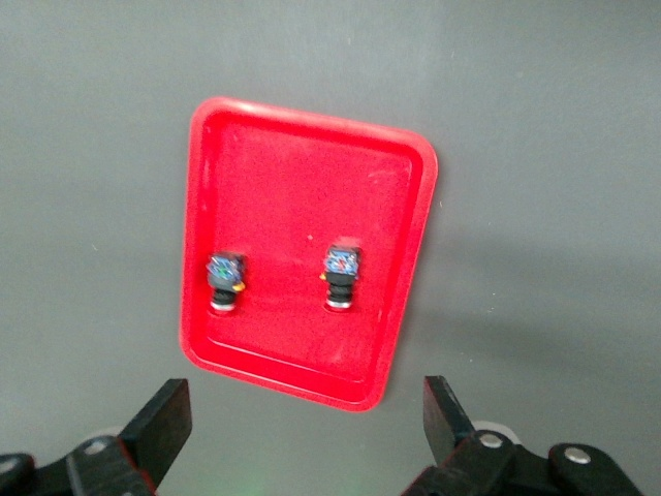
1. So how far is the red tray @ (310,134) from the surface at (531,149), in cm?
22.4 centimetres
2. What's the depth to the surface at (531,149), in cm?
39.2 centimetres
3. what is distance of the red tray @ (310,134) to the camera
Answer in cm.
43.0 centimetres
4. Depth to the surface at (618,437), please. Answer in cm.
45.7 centimetres
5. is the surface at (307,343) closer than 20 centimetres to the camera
no
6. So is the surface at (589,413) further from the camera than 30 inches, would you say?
no
